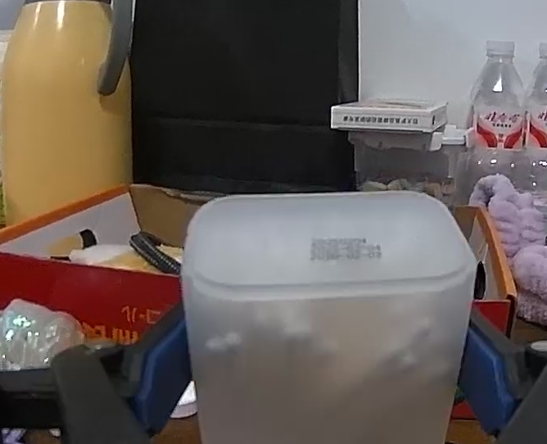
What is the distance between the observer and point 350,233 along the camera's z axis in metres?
0.119

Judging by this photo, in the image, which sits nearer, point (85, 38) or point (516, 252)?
point (516, 252)

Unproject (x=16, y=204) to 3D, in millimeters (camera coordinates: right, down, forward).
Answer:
(-254, -14, 565)

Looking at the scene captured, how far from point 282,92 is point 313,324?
0.534m

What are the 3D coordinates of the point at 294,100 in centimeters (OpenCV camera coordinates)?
(2.1, -12.5, 62.1)

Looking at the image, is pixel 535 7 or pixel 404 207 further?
pixel 535 7

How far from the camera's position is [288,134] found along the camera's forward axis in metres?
0.631

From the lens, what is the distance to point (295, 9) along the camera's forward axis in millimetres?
602

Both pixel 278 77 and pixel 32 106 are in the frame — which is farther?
pixel 278 77

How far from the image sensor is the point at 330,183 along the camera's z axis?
2.060ft

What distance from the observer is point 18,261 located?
0.346 meters

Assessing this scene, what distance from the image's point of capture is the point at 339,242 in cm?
11.7

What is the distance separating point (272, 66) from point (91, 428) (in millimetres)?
583

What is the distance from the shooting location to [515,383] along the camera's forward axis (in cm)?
9.4

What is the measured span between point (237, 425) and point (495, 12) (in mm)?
644

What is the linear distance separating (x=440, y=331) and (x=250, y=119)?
55.0 cm

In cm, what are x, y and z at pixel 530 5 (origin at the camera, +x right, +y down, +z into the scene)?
(29.4, -24.7, 62.4)

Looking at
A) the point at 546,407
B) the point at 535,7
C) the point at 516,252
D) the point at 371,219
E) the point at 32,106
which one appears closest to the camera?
the point at 546,407

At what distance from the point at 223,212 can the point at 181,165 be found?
1.863 feet

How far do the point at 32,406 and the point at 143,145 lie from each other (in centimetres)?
62.1

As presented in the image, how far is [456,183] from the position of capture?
591mm

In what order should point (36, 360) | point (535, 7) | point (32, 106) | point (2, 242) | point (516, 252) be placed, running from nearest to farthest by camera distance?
point (36, 360), point (2, 242), point (516, 252), point (32, 106), point (535, 7)

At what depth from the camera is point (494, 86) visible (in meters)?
0.641
